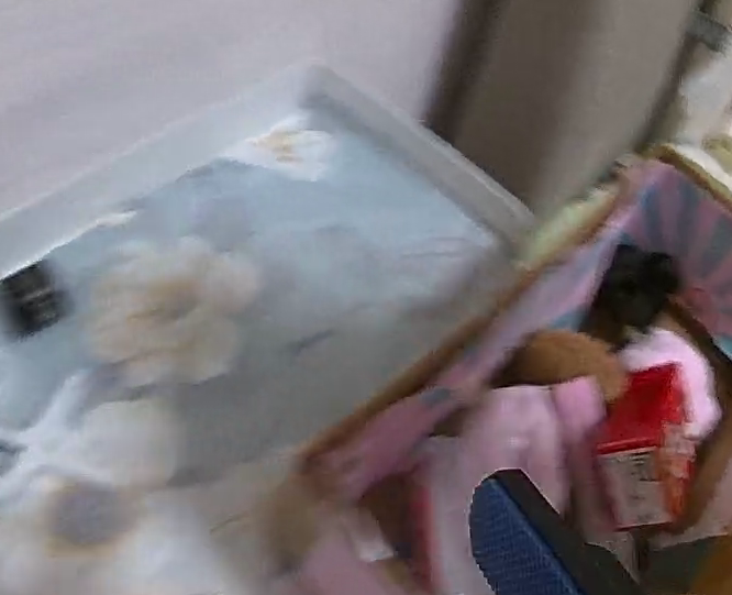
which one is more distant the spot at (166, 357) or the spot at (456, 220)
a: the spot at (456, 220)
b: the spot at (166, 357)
a: the spot at (456, 220)
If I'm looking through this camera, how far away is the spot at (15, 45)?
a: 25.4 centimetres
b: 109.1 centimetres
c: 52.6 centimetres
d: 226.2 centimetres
a: 25.4 centimetres
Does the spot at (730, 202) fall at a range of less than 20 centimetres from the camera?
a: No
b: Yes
a: No
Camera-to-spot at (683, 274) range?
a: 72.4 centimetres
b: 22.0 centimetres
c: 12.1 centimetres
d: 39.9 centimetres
d: 39.9 centimetres
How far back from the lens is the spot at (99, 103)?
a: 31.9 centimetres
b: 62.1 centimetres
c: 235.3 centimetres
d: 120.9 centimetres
a: 31.9 centimetres
